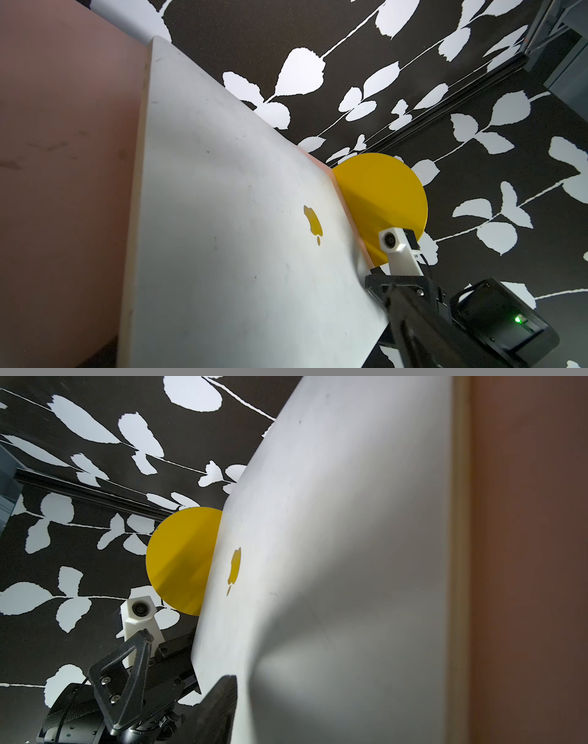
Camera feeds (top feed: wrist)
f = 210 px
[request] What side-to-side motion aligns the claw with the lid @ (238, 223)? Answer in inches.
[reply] I'd say 1.2 inches left.
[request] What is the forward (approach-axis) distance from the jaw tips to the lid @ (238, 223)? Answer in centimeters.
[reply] Still 3.6 centimeters.
